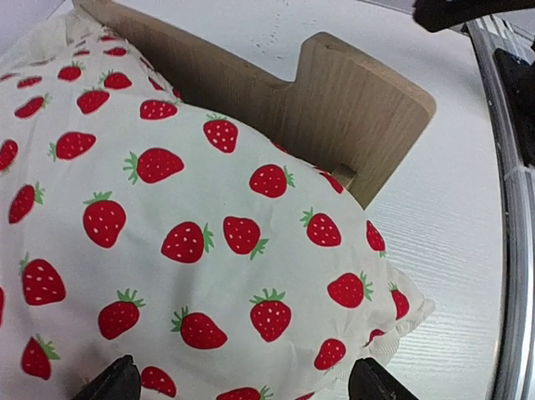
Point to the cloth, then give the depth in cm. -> 190,213, 11.7 cm
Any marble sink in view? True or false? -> False.
